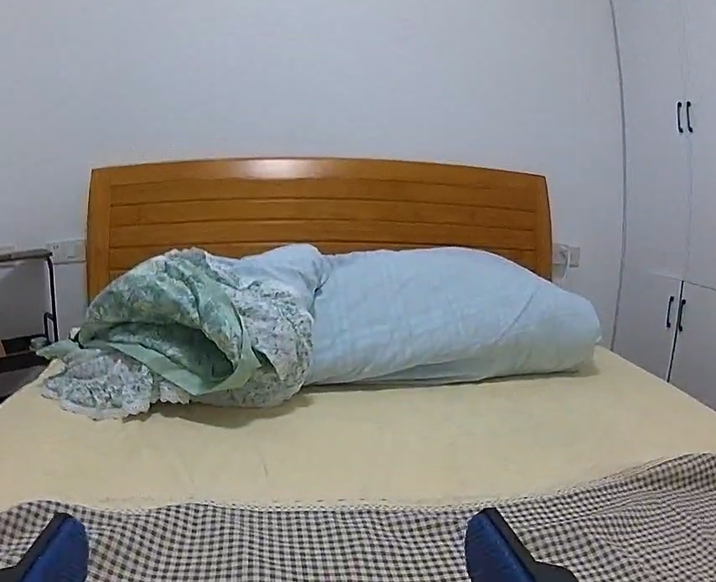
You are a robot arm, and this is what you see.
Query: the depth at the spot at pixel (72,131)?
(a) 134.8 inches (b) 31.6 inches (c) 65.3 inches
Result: (c)
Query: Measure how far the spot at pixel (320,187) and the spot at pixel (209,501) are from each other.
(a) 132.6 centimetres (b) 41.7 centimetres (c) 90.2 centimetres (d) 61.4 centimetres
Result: (a)
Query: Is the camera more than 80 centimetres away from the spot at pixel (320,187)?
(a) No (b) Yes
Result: (b)
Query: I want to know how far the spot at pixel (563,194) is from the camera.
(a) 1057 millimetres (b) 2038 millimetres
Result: (b)
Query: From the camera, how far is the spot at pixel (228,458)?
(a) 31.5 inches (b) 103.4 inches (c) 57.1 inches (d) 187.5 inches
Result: (a)
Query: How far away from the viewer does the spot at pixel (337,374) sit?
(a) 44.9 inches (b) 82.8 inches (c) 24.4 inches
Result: (a)
